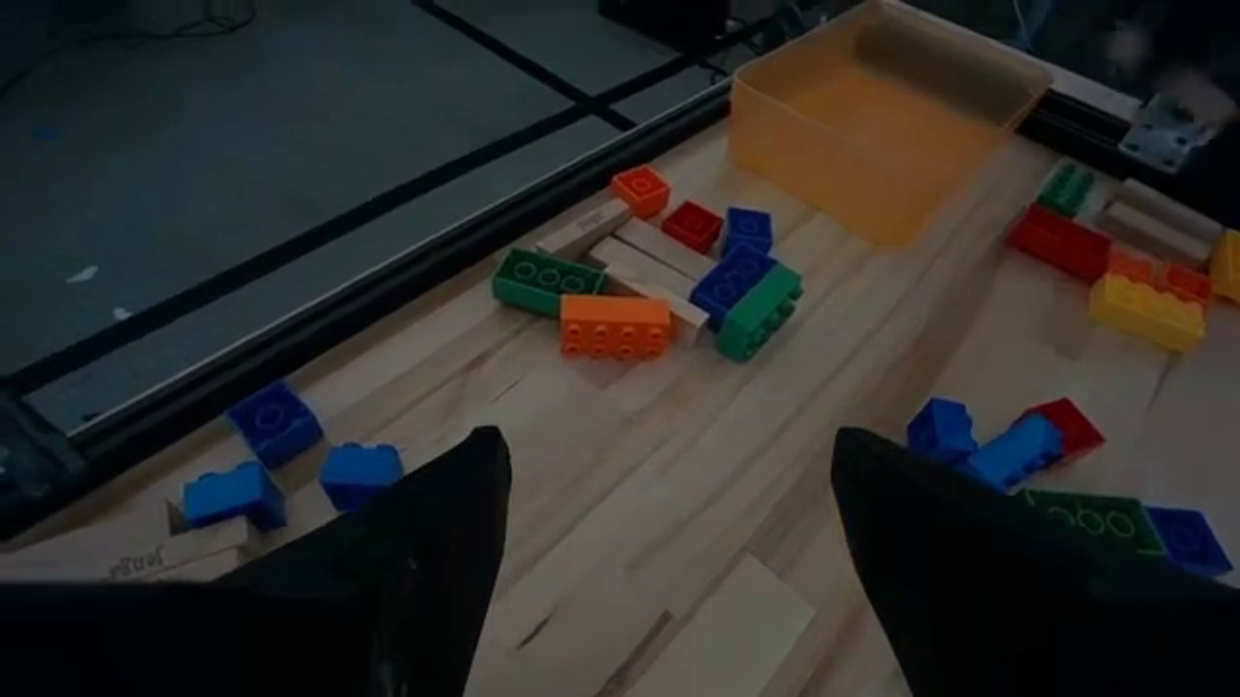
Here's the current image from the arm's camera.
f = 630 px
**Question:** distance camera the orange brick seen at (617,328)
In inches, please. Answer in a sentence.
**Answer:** The orange brick seen at (617,328) sits 14.5 inches from the camera.

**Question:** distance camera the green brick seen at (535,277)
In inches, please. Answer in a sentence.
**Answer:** The green brick seen at (535,277) sits 15.6 inches from the camera.

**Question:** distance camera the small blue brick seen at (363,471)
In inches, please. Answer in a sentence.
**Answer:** The small blue brick seen at (363,471) sits 11.4 inches from the camera.

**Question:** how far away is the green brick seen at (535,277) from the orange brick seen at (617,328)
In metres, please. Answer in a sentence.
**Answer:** The distance of the orange brick seen at (617,328) from the green brick seen at (535,277) is about 0.067 metres.

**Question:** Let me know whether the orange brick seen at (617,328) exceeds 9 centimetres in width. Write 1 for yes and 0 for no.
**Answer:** 0

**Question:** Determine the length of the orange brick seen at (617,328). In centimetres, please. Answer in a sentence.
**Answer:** The estimate for the length of the orange brick seen at (617,328) is 6.4 centimetres.

